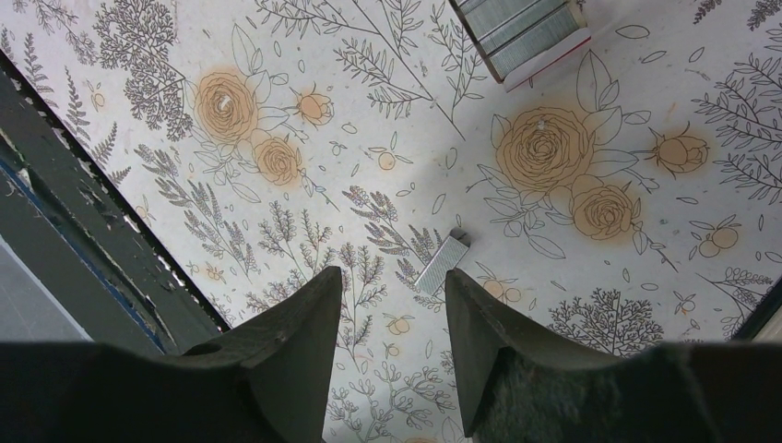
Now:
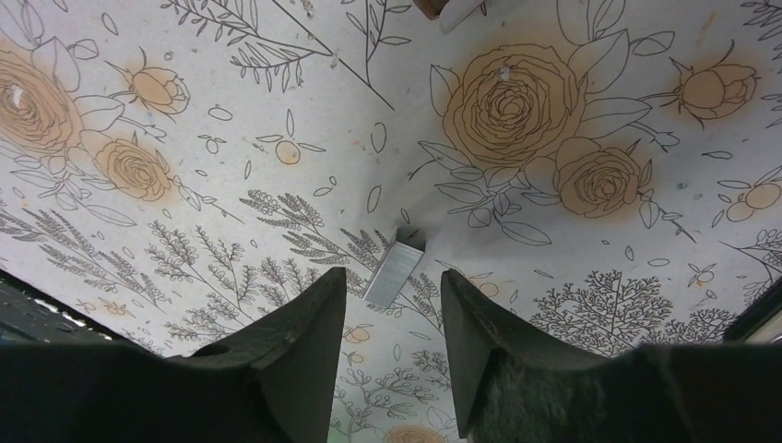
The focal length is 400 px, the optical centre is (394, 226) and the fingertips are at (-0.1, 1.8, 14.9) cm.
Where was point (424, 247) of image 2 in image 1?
[468, 249]
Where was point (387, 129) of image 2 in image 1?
[458, 153]
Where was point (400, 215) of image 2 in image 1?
[455, 219]
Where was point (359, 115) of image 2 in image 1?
[441, 141]
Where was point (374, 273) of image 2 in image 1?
[425, 267]
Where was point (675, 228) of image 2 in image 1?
[661, 257]
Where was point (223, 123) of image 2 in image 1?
[349, 135]
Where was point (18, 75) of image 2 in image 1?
[232, 89]
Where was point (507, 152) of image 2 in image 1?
[538, 180]
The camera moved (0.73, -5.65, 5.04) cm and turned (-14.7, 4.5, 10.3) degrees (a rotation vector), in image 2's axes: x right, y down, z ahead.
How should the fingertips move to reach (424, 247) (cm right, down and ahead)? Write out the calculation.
Match in image 1: (468, 249)
Lens distortion: small
Without the rotation = (468, 249) rotated by (14.7, -4.5, -10.3) degrees = (431, 135)
Parallax in y = 135 - 247 = -112 px
Pixels from centre = 135 - 226 = -91 px
Depth = (focal length * move down - pixels from centre * move ahead) / parallax = (400 * (-5.65) - (-91) * 5.04) / (-112) = (-2260 - (-458.64)) / (-112) = -1801.36 / (-112) = 16.1 cm
Right of the camera = (x - centre x) * depth / focal length = (424 - 394) * 16.1 / 400 = 1.2 cm
Down from the camera = (y - centre y) * depth / focal length = (247 - 226) * 16.1 / 400 = 0.8 cm
From the fingertips = (right, down, depth) - fingertips = (1.2, 0.8, 16.1) - (-0.1, 1.8, 14.9) = (1.3, -1.0, 1.2) cm
Between the fingers? maybe
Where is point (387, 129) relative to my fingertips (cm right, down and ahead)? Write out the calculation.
Match in image 1: (458, 153)
Lens distortion: small
Without the rotation = (458, 153) rotated by (14.7, -4.5, -10.3) degrees = (405, 32)
Parallax in y = 32 - 129 = -97 px
Pixels from centre = 32 - 226 = -194 px
Depth = (focal length * move down - pixels from centre * move ahead) / parallax = (400 * (-5.65) - (-194) * 5.04) / (-97) = (-2260 - (-977.76)) / (-97) = -1282.24 / (-97) = 13.2 cm
Right of the camera = (x - centre x) * depth / focal length = (387 - 394) * 13.2 / 400 = -0.2 cm
Down from the camera = (y - centre y) * depth / focal length = (129 - 226) * 13.2 / 400 = -3.2 cm
From the fingertips = (right, down, depth) - fingertips = (-0.2, -3.2, 13.2) - (-0.1, 1.8, 14.9) = (-0.1, -5.0, -1.7) cm
Between the fingers? no
